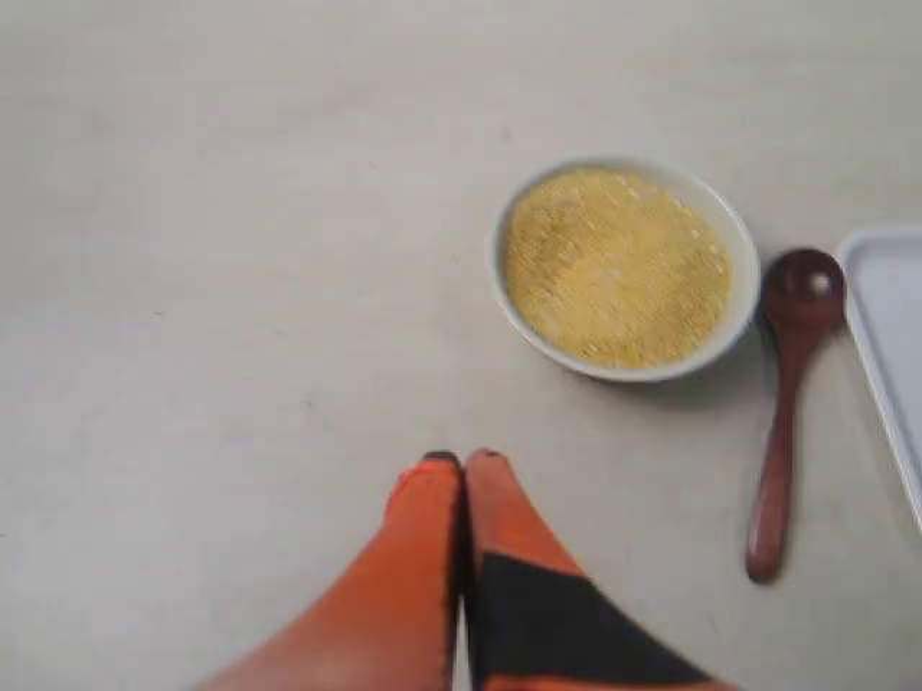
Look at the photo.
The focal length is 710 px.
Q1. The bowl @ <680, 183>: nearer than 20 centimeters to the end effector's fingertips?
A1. No

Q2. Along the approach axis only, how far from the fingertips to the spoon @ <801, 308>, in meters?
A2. The axial distance from the jaws to the spoon @ <801, 308> is 0.242 meters.

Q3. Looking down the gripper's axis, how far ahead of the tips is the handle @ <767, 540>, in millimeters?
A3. The along-axis distance from the fingertips to the handle @ <767, 540> works out to 159 millimeters.

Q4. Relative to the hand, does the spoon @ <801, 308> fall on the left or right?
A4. With respect to the fingers, the spoon @ <801, 308> is located on the right.

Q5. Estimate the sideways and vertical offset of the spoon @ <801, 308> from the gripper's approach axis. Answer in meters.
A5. The alignment correction needed for the spoon @ <801, 308> in the gripper's frame is 0.173 meters to the right and 0.054 meters down.

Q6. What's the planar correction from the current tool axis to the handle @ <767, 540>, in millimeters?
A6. The in-plane displacement from the gripper axis to the handle @ <767, 540> amounts to 134 millimeters to the right and 133 millimeters down.

